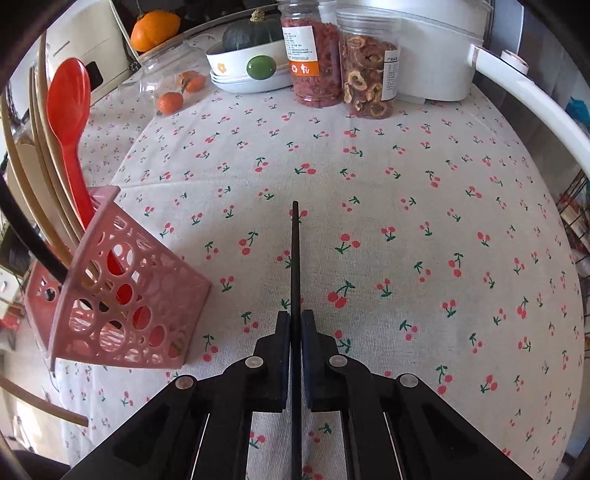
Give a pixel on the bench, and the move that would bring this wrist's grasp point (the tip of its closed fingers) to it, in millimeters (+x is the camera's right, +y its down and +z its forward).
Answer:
[424, 192], offset (99, -89, 24)

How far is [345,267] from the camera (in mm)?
140

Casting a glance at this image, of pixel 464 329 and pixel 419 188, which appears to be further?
pixel 419 188

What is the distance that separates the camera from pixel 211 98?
0.259 metres

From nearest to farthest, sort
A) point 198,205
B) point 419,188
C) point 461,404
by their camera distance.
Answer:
point 461,404 → point 419,188 → point 198,205

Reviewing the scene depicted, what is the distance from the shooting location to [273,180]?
0.175 meters

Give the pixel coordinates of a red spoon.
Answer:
(70, 111)

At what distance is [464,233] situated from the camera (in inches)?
5.33

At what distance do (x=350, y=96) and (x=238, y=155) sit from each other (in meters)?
0.129

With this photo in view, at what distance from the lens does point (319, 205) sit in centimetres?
16.0

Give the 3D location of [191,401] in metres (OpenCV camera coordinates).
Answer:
(-0.034, 0.045, 0.056)

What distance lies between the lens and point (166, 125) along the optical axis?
251 millimetres

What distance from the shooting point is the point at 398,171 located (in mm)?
163

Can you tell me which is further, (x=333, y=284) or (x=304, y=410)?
(x=333, y=284)

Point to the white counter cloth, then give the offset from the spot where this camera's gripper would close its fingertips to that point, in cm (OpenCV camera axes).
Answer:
(406, 185), offset (8.5, -9.5, 2.8)

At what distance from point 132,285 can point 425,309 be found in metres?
0.159

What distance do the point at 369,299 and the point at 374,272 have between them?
0.69 inches

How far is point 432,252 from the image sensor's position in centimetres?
13.4

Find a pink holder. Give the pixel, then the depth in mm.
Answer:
(122, 295), 79 mm

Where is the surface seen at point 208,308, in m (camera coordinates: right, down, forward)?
(-0.059, 0.033, 0.142)

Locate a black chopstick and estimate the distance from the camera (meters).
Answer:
(295, 259), 0.143 meters

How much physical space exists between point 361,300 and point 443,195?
0.364 feet
